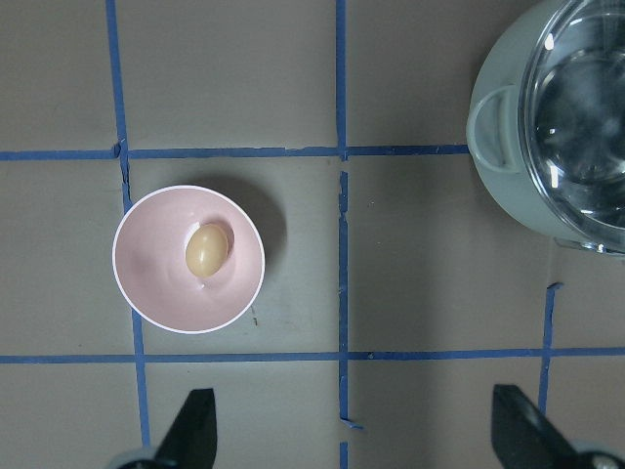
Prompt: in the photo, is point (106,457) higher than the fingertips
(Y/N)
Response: N.

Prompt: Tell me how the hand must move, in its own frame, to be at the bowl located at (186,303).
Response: Left: 154mm, then down: 51mm, then forward: 330mm.

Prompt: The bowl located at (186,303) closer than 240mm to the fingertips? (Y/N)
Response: N.

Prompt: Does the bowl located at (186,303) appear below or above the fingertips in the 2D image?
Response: Above.

